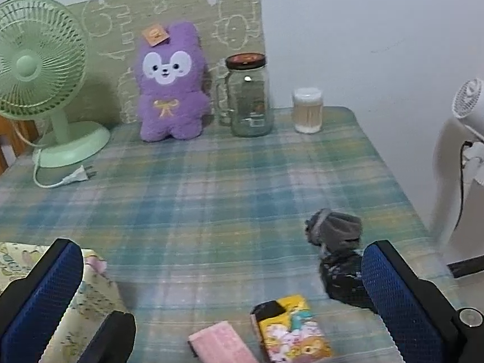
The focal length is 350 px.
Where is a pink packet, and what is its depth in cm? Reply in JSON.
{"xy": [225, 356], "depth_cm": 25.6}
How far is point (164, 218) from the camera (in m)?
0.450
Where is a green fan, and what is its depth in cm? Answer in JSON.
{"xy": [28, 48], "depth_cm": 48.1}
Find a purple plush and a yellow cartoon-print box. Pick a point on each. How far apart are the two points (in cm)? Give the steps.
Purple plush: at (172, 106), depth ≈ 62.3 cm
Yellow cartoon-print box: at (294, 345), depth ≈ 24.4 cm
Difference across the image ≈ 27.6 cm
Depth difference = 62.3 - 24.4 = 37.9 cm
Distance = √(difference across the image² + depth difference²) = √(27.6² + 37.9²) = 46.9 cm
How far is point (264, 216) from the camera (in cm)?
43.2
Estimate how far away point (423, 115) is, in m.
0.721
